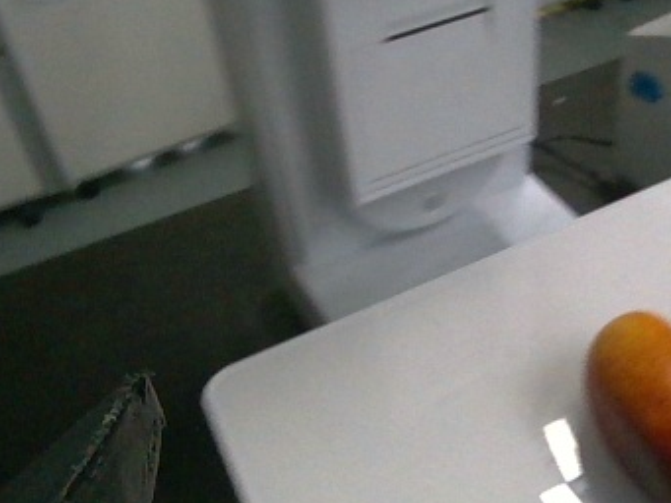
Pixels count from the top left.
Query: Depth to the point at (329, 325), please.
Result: 43.4 centimeters
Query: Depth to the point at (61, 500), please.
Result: 8.0 centimeters
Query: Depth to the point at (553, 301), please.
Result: 42.2 centimeters
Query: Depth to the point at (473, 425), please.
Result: 36.9 centimeters
